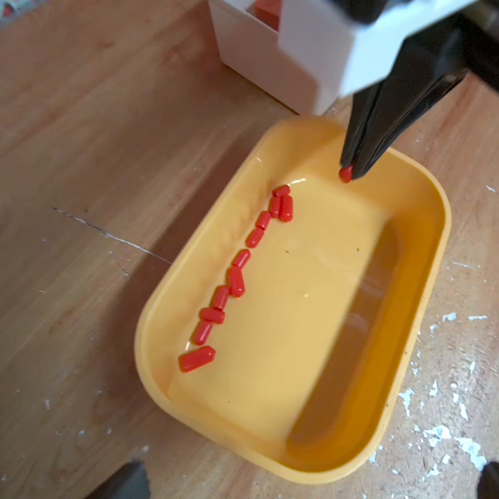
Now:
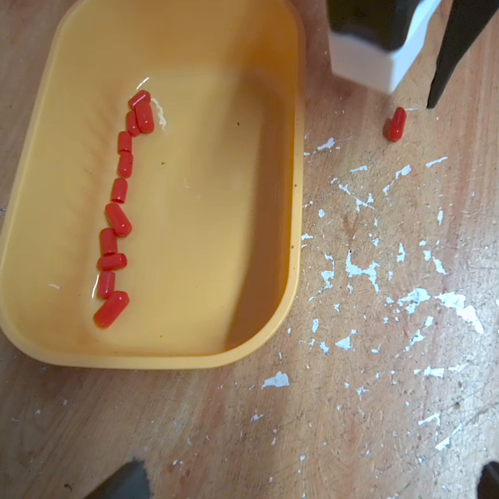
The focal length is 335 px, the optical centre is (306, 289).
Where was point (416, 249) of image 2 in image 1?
[447, 389]
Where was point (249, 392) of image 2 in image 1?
[277, 476]
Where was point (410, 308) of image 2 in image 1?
[432, 442]
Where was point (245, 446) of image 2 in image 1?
out of view
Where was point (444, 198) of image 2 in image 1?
[478, 351]
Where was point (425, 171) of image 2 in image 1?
[467, 322]
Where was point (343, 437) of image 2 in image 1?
out of view
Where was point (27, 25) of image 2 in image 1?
[170, 84]
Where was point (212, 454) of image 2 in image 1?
out of view
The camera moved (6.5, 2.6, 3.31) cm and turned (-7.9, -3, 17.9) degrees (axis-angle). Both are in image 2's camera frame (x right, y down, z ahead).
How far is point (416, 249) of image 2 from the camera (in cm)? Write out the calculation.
Same point in image 1: (447, 389)
Lens distortion: small, but non-square pixels can throw off triangulation
Depth by eye: about 24.7 cm
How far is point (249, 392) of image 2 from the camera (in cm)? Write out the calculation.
Same point in image 1: (277, 476)
Lens distortion: small, but non-square pixels can throw off triangulation
Depth by eye: about 22.3 cm
